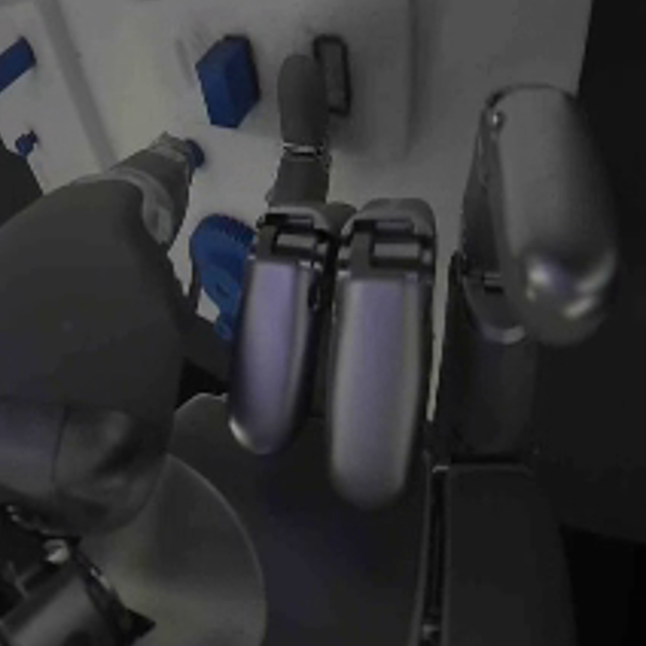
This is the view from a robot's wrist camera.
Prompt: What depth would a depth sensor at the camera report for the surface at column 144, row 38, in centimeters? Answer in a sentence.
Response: The depth of the surface at column 144, row 38 is 14 cm.

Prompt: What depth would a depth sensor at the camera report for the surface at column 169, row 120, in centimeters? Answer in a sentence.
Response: The depth of the surface at column 169, row 120 is 18 cm.

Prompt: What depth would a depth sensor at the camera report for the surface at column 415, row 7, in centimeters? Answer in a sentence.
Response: The depth of the surface at column 415, row 7 is 11 cm.

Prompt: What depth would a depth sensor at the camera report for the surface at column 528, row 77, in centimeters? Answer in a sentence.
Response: The depth of the surface at column 528, row 77 is 11 cm.

